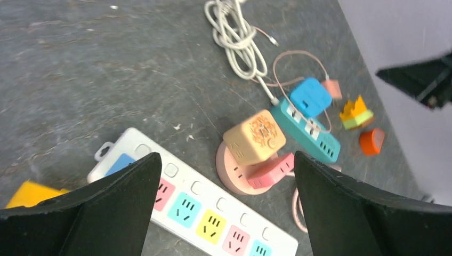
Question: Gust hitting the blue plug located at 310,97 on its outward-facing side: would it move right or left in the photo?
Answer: left

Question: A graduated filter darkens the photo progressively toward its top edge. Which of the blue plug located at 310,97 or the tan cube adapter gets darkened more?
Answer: the blue plug

